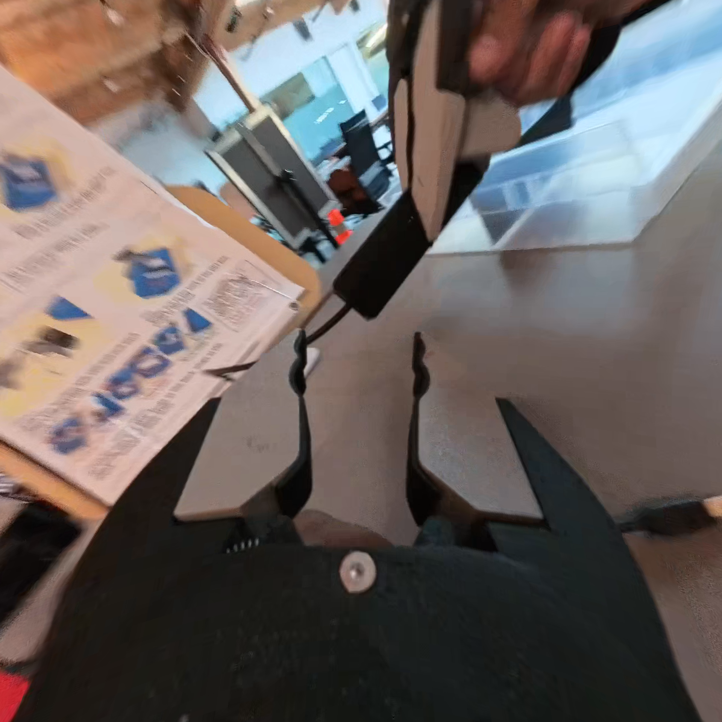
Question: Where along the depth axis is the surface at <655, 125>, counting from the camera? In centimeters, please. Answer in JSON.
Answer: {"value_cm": 31.3}

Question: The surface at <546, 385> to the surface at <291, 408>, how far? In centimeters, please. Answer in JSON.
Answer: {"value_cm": 19.0}

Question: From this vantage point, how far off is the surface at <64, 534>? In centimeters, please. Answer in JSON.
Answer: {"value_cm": 60.4}

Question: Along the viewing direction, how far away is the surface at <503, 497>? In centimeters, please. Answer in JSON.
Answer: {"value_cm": 6.5}

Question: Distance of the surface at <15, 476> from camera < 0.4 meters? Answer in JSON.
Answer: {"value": true}

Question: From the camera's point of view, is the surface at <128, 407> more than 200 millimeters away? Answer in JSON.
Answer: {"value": true}

